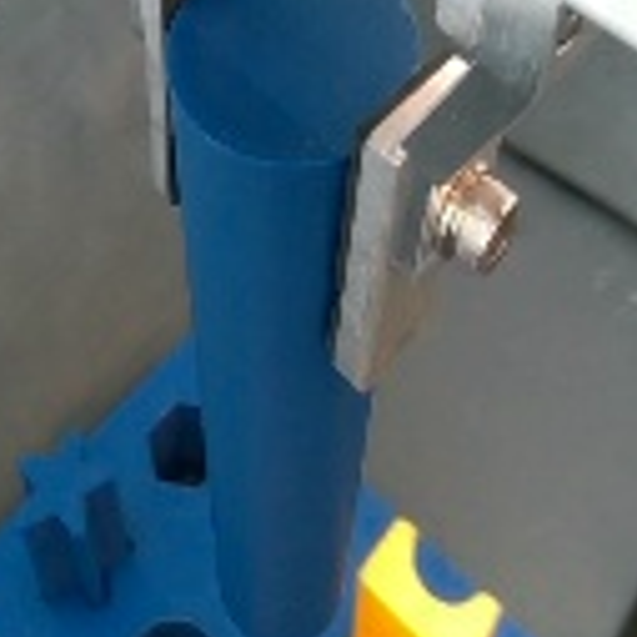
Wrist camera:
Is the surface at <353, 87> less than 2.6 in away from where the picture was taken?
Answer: no
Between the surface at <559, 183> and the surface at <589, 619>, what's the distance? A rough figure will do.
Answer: 10 in
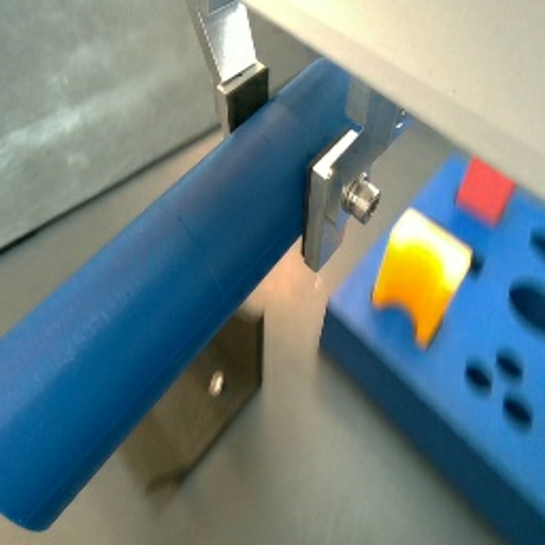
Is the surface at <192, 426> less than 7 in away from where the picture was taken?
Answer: no
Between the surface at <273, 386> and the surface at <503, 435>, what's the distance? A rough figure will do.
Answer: 6 in
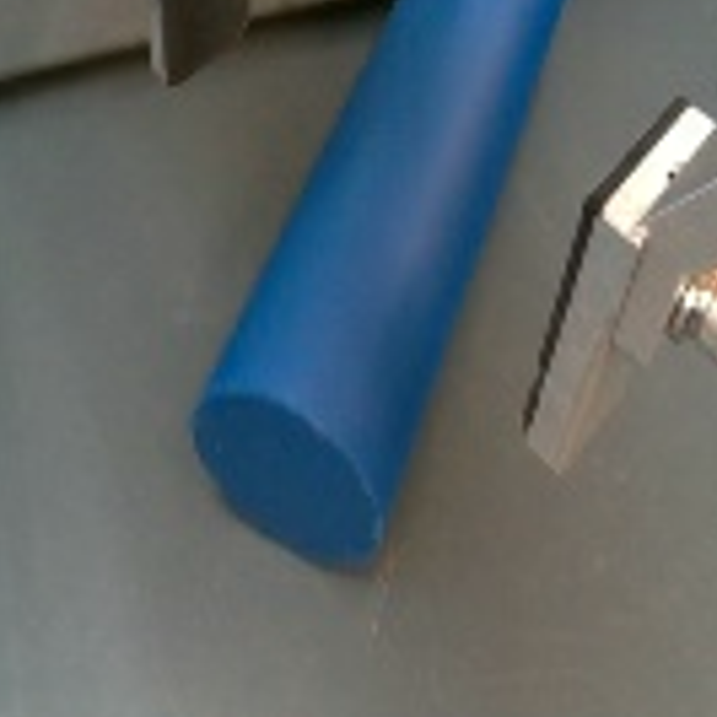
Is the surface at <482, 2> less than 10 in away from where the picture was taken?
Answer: yes
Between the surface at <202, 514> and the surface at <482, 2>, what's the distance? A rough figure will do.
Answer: 4 in
